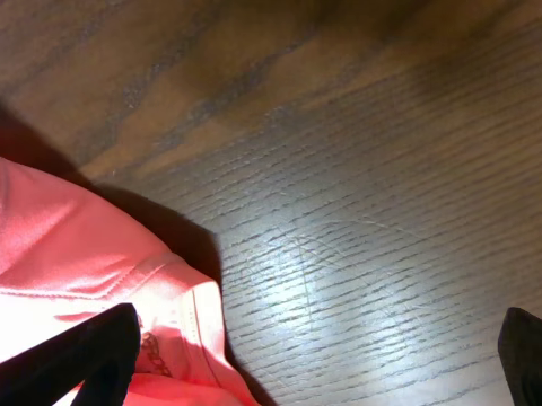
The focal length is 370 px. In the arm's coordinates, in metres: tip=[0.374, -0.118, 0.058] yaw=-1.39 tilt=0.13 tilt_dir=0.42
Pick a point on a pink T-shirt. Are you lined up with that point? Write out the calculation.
Pink T-shirt: at (62, 258)
Spot straight below the gripper: (323, 233)
Gap right in the picture ~ -0.099 m
Gap up in the picture ~ 0.000 m
Picture right, in the arm's axes = (cos(yaw), sin(yaw)) = (cos(-1.39), sin(-1.39)) = (0.180, -0.984)
Picture up, in the arm's axes = (-sin(yaw), cos(yaw)) = (0.984, 0.180)
Move = gap right * picture right + gap up * picture up = -0.099 * (0.180, -0.984) + 0.000 * (0.984, 0.180) = (-0.018, 0.097) m
Goal = tip + move = (0.374, -0.118) + (-0.018, 0.097) = (0.356, -0.021) m
Length of the move = sqrt((-0.018)**2 + 0.097**2) = 0.099 m
Lined up (within 0.02 m)? 0.099 >= 0.02, so no
